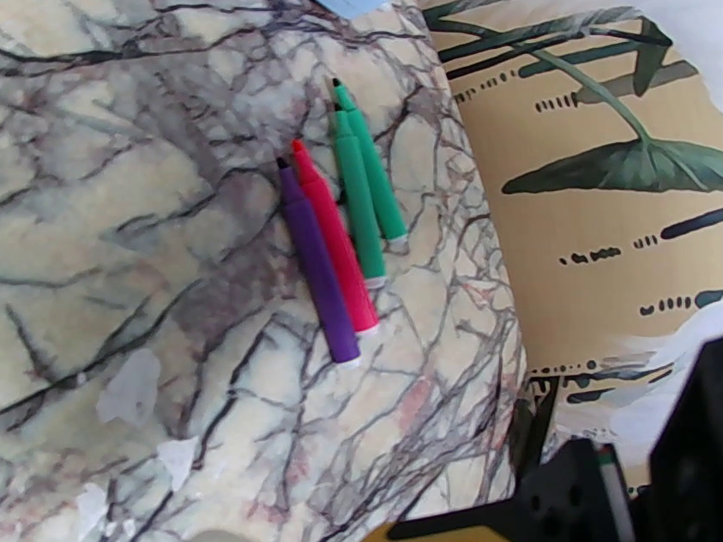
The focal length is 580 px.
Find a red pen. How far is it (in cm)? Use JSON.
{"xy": [350, 279], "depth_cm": 32.6}
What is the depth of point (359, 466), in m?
0.33
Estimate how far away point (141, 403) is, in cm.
21.9
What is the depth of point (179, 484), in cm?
22.7
